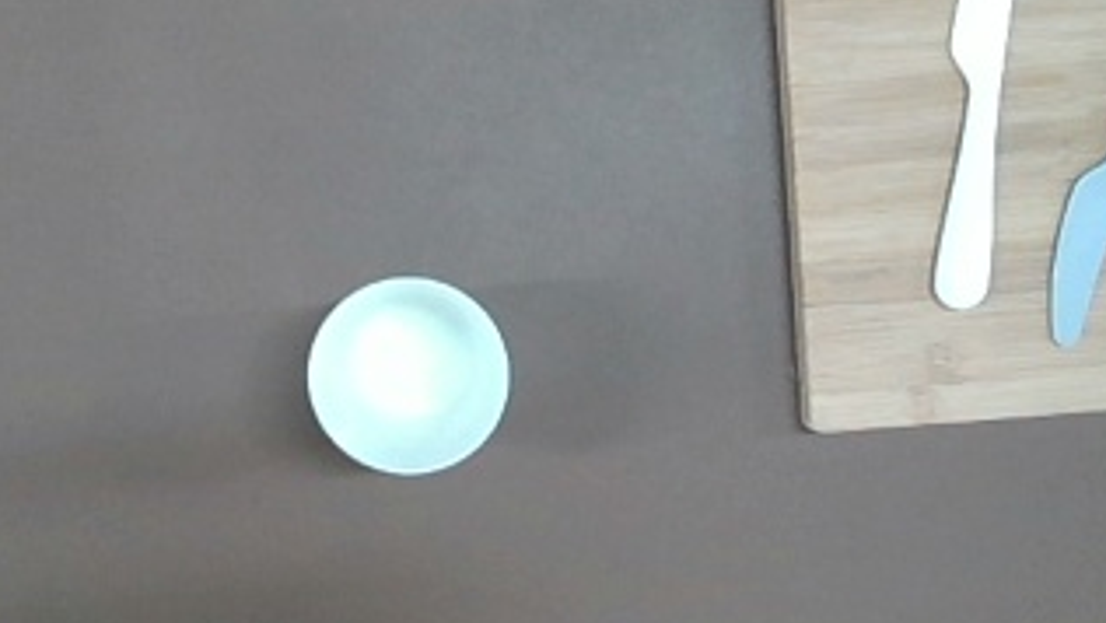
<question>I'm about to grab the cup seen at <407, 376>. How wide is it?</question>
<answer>8.0 cm</answer>
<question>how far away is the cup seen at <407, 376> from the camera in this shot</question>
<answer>57.1 cm</answer>
